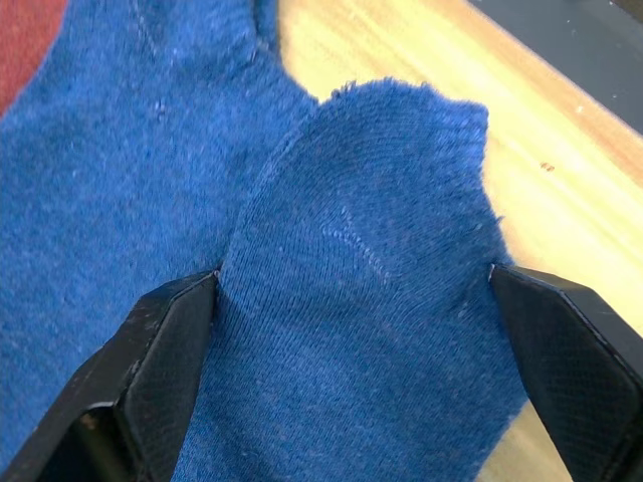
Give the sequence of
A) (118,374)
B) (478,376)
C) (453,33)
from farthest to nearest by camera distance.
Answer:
(453,33) > (478,376) > (118,374)

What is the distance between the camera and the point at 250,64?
10.7cm

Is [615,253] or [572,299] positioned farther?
[615,253]

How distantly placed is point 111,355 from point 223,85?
7.5 centimetres

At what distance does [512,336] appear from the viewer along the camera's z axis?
0.298 feet

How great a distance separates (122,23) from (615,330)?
0.140 meters

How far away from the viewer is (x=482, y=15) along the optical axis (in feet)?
0.383

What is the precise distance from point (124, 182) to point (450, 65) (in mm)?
97

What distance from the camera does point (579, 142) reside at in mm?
108

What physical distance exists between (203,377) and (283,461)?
2.9 cm

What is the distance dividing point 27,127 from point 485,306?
134 millimetres

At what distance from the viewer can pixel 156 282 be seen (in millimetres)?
100

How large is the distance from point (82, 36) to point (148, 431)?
111 mm

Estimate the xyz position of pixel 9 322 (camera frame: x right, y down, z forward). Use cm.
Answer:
(-8.1, 2.2, 9.9)

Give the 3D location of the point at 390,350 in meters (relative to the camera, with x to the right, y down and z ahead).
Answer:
(0.016, 0.027, 0.095)

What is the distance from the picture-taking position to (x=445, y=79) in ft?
0.370

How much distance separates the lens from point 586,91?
0.111 metres

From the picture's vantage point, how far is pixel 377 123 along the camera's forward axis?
0.099m

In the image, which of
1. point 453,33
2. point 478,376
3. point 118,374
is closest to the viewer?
point 118,374

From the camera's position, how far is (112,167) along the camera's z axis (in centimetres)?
10.4

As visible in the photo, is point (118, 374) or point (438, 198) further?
point (438, 198)

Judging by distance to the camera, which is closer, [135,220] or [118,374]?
[118,374]

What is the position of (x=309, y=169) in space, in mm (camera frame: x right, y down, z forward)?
(-3, -17, 98)
